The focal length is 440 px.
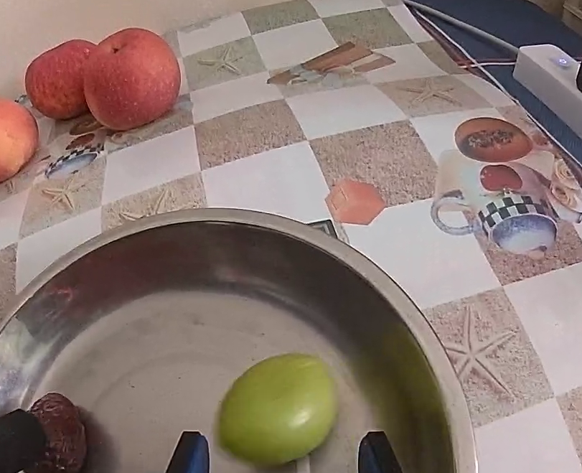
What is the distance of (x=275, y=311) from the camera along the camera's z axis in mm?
205

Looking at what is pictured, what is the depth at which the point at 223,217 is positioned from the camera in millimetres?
206

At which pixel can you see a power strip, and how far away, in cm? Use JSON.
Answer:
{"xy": [579, 99], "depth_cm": 26.2}

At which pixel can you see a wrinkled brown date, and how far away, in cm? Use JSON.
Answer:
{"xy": [60, 437], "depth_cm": 15.5}

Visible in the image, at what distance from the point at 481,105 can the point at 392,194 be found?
110 millimetres

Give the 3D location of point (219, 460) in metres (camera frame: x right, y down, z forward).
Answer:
(-0.030, 0.093, 0.166)

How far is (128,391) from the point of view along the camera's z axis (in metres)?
0.19

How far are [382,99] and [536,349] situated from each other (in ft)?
0.62

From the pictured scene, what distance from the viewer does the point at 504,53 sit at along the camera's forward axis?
34.7 cm

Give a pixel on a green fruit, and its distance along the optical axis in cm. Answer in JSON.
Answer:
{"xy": [278, 408], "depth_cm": 15.5}

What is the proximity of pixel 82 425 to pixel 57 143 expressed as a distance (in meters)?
0.26

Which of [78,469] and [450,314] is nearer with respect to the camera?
[78,469]

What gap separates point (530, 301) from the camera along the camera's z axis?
0.642ft

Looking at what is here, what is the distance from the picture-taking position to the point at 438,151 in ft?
0.83

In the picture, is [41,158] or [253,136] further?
[41,158]

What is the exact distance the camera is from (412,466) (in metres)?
0.15

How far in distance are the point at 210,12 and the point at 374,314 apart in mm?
387

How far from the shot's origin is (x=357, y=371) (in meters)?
0.18

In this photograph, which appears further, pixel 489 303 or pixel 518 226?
pixel 518 226

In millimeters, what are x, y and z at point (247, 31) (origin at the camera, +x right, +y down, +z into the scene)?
(-39, -198, 388)
